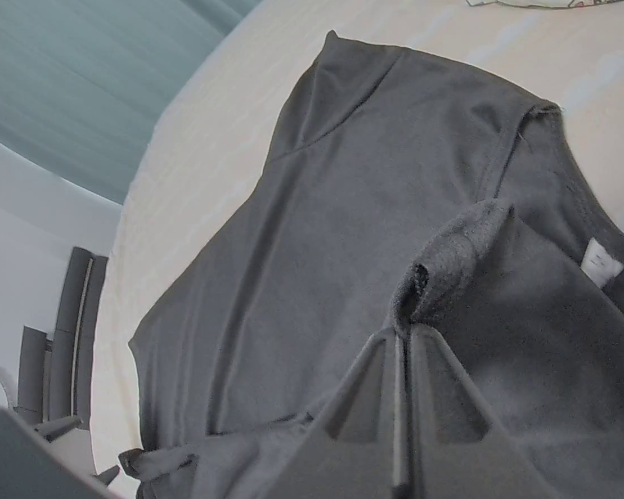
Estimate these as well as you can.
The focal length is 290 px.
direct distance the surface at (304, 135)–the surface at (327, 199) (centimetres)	7.9
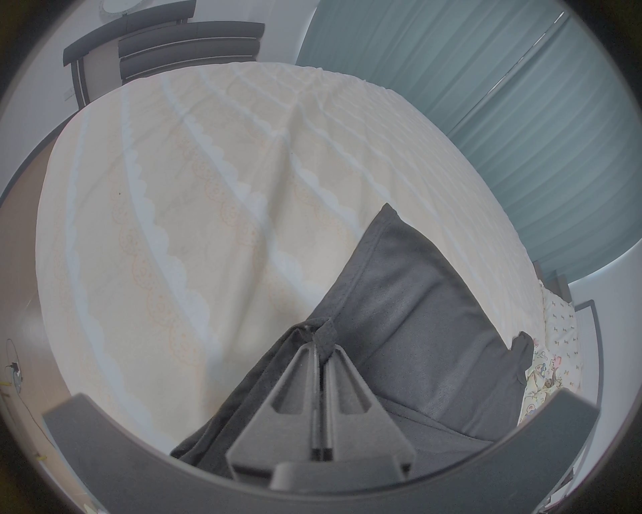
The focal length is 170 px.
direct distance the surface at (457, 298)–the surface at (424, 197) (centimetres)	16.2
